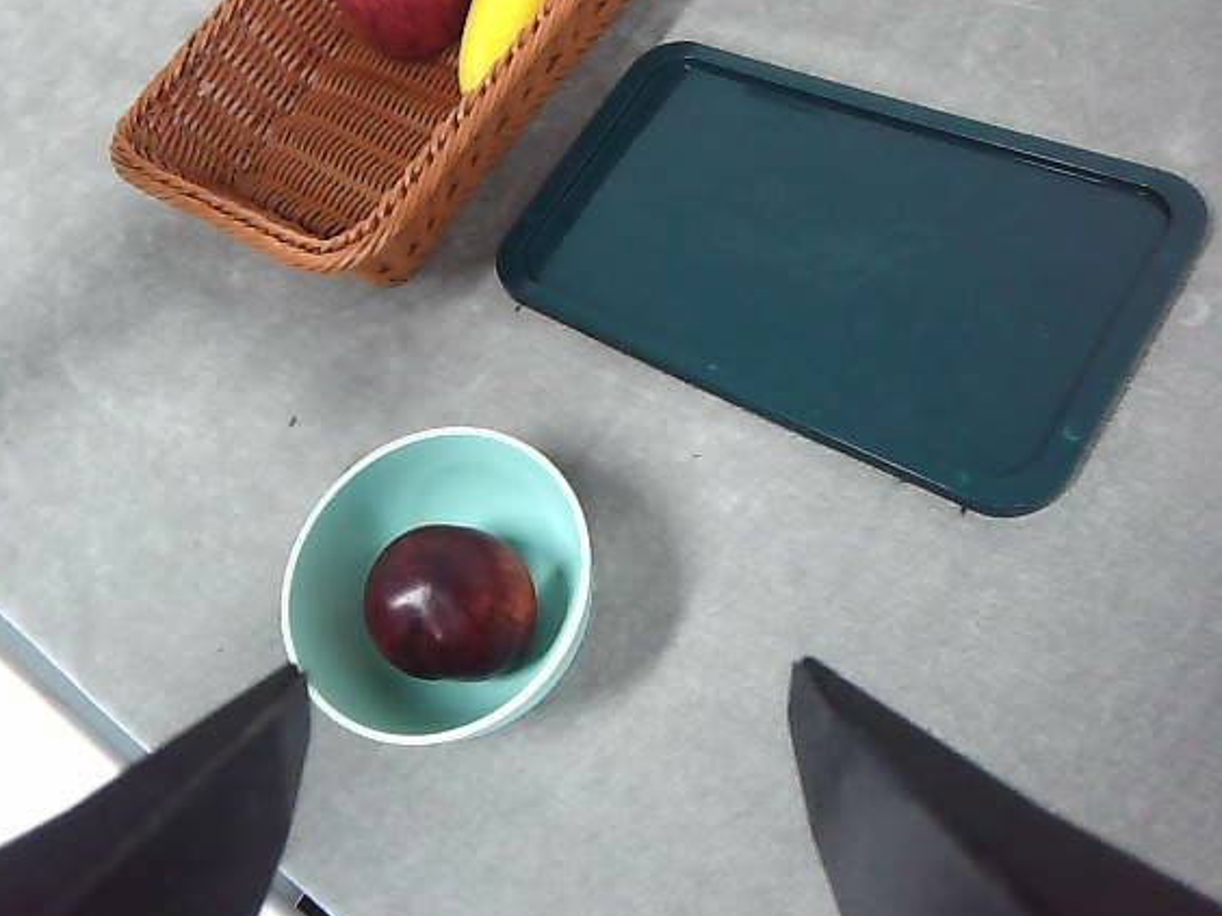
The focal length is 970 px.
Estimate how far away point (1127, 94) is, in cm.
41.9
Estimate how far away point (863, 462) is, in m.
0.383
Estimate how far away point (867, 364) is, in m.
0.396
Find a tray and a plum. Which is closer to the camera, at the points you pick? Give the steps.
Tray: pixel (854, 267), depth ~ 41.8 cm
Plum: pixel (453, 603), depth ~ 34.5 cm
Comparison: 34.5 < 41.8
Closer: plum
